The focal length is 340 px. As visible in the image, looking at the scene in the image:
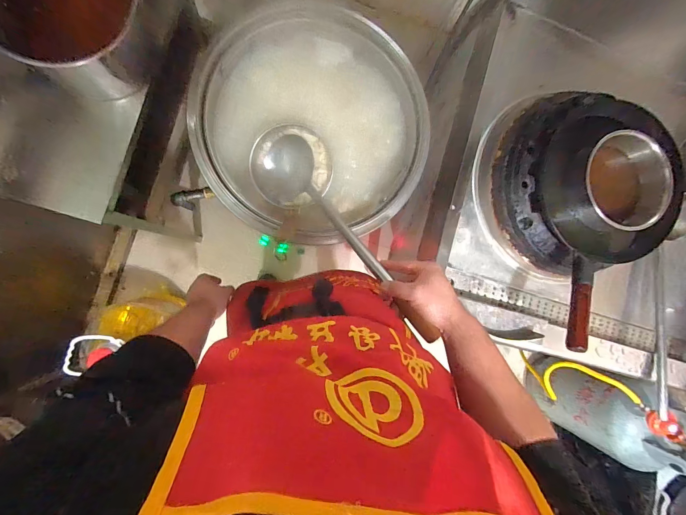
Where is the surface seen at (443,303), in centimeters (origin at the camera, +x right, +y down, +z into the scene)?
(14.3, 6.6, 48.1)

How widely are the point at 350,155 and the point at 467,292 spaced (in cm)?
41.9

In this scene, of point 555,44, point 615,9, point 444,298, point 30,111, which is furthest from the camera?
point 615,9

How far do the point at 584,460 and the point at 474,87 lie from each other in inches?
64.58

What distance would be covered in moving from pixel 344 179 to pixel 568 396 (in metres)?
1.367

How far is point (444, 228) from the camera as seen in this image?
0.753 m

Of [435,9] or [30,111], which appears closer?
[30,111]

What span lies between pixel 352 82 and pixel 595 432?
1.559 metres

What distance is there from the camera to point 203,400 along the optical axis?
0.238 metres

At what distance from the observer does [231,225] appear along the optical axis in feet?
4.699

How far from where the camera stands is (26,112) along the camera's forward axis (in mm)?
654

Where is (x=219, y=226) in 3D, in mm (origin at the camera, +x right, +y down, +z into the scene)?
(-528, -132, 1433)

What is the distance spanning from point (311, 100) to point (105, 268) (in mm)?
1088

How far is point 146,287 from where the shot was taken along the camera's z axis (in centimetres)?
141.8

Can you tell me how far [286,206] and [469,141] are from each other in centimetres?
44.4

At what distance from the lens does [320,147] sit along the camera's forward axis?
2.476ft

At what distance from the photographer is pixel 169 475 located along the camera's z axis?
0.586 ft

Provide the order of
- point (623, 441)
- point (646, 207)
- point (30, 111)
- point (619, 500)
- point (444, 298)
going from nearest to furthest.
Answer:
point (444, 298) < point (30, 111) < point (646, 207) < point (623, 441) < point (619, 500)

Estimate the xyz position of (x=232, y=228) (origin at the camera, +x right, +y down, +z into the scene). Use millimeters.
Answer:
(-472, -123, 1438)

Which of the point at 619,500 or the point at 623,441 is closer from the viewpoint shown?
the point at 623,441

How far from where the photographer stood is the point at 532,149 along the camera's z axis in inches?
28.51

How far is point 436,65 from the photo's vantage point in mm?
1018

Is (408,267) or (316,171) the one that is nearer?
(408,267)
